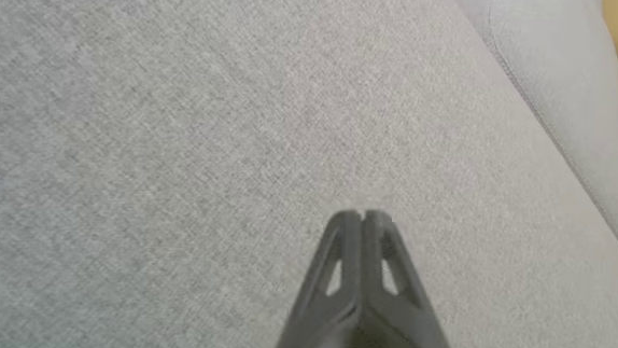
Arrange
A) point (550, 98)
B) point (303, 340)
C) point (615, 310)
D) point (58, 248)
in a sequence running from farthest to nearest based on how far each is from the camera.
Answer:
point (550, 98) > point (615, 310) > point (58, 248) > point (303, 340)

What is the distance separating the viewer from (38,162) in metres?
0.147

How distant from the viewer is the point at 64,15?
0.539ft

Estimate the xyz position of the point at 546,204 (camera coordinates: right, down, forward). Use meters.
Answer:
(0.169, 0.022, 0.360)

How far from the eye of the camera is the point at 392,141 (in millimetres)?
252

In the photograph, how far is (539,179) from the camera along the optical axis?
374mm

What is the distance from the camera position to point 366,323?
0.075 m

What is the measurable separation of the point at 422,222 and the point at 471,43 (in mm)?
219

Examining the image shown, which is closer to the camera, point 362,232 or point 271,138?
point 362,232

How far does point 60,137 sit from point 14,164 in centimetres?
1.4

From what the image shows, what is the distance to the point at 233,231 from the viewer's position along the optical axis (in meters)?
0.177

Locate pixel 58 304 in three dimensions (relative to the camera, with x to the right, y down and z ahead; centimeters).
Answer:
(-6.4, 3.4, 14.1)

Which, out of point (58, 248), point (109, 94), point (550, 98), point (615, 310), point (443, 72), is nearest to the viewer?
point (58, 248)

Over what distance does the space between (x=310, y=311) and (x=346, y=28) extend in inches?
8.17

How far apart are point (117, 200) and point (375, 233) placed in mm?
92

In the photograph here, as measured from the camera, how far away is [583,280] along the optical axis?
0.356 meters

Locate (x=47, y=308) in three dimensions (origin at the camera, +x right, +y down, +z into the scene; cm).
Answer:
(-6.6, 3.4, 13.9)

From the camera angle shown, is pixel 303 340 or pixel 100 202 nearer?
pixel 303 340

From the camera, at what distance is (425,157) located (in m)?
0.266

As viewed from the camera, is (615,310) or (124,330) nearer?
(124,330)

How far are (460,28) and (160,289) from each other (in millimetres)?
328

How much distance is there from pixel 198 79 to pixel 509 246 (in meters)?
0.201

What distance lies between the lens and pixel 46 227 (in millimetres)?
144
